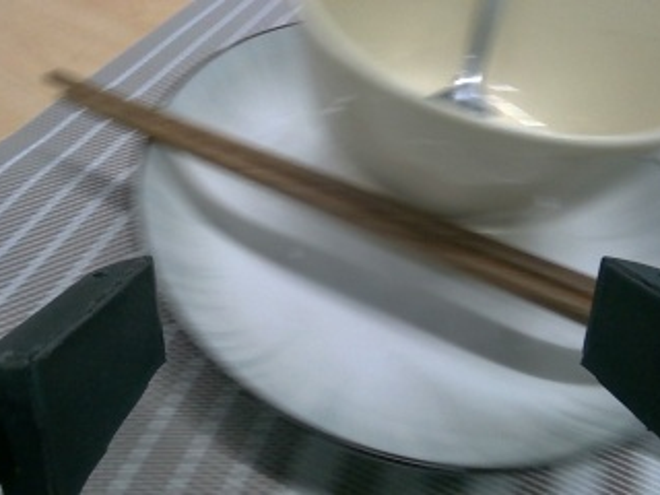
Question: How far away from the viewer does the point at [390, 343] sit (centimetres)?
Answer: 13.4

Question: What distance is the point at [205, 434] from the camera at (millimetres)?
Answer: 121

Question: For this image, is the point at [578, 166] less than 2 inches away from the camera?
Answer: no

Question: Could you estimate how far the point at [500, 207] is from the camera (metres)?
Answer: 0.115

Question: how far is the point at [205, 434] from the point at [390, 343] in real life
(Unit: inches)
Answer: 2.3

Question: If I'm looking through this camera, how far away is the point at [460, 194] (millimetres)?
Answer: 113

